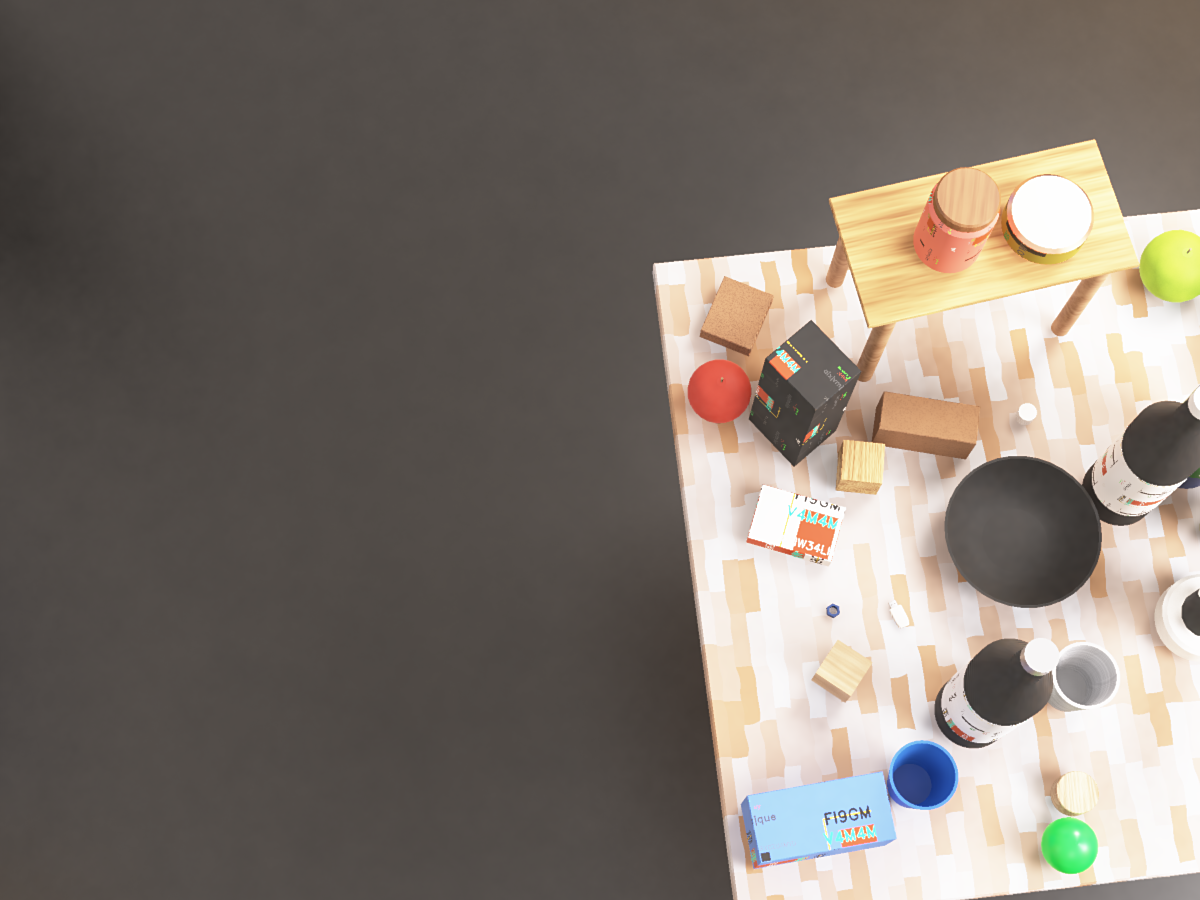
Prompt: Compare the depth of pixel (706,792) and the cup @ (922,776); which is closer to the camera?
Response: The cup @ (922,776)

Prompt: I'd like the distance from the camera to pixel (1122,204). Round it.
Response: 2.7 meters

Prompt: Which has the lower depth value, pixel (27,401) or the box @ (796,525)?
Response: The box @ (796,525)

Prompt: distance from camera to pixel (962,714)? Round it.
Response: 1.8 meters

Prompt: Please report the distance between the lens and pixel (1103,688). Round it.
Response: 1.8 meters

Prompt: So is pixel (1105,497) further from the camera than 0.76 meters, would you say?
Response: Yes

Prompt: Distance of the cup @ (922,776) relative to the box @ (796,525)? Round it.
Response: 0.3 meters

